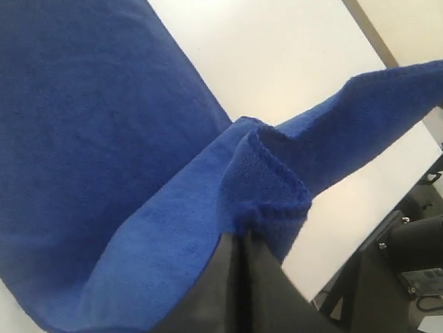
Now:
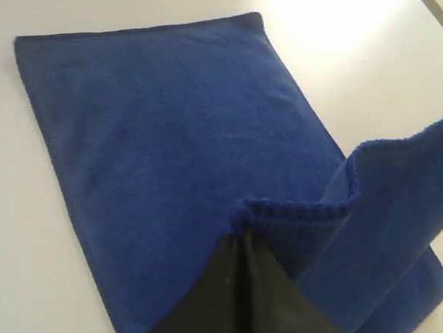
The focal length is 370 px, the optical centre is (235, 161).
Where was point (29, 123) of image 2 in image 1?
out of view
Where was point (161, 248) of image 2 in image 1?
[15, 172]
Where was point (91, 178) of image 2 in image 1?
out of view
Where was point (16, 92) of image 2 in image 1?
out of view
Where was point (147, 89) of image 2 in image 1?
out of view
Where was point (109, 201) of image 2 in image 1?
out of view
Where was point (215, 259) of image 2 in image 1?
on the gripper
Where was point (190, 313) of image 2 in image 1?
on the gripper
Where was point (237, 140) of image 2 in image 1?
[86, 63]
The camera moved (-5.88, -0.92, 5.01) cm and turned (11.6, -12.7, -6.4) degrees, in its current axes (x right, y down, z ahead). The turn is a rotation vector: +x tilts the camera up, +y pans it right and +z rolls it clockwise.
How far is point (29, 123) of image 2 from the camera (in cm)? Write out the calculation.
In image 1: out of view, so can't triangulate
Estimated depth ≈ 32.6 cm
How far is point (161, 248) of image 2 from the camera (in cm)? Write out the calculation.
In image 1: (15, 172)
Lens distortion: small
Corrected for the turn = (15, 172) rotated by (-11.6, 12.7, 6.4) degrees = (108, 225)
Disparity in x = 108 - 161 = -53 px
Pixels from centre = 108 - 235 = -127 px
Depth = (focal length × move right - pixels from centre × move ahead) / disparity = (370 × (-5.88) - (-127) × 5.01) / (-53) = (-2175.6 - (-636.27)) / (-53) = -1539.33 / (-53) = 29.0 cm
